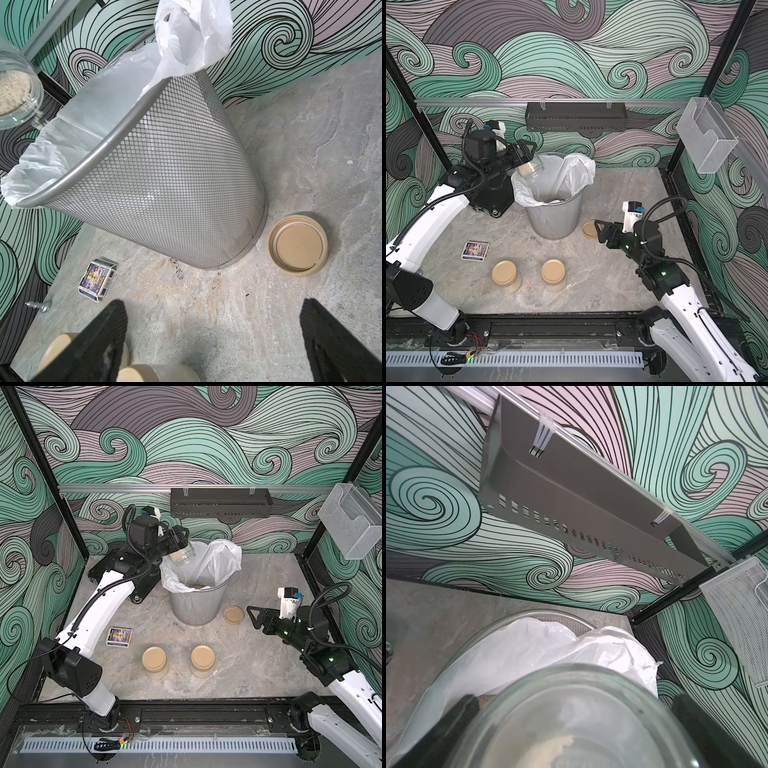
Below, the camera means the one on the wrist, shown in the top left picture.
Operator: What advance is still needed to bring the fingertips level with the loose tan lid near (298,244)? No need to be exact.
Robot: 19 centimetres from the fingertips.
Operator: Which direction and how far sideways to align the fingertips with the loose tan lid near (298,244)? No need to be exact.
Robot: 13 centimetres right, roughly.
